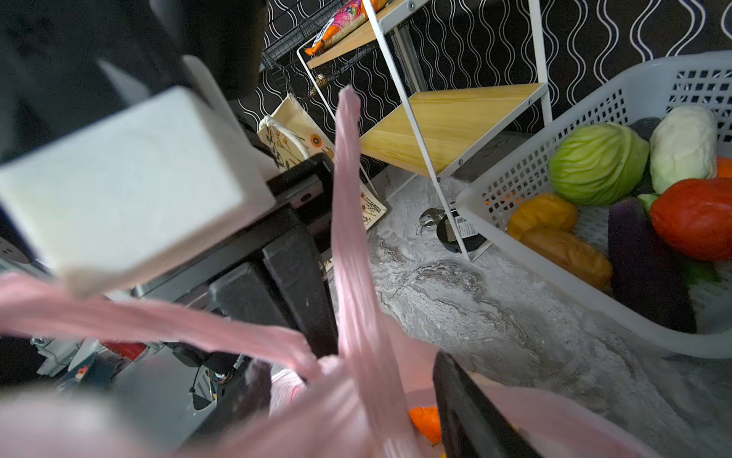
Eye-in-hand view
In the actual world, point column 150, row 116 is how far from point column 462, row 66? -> 763 mm
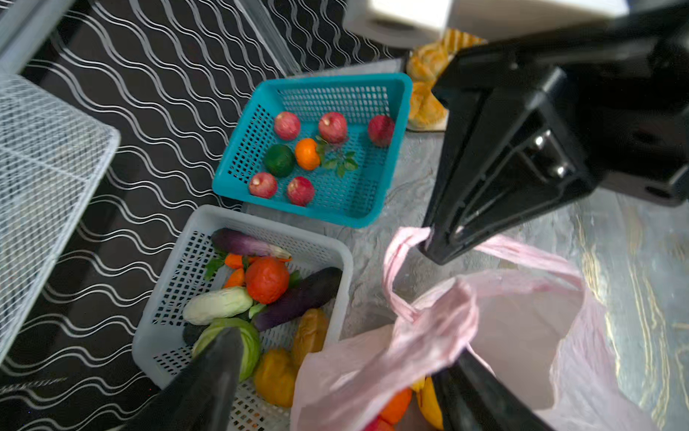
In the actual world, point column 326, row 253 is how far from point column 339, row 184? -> 161 mm
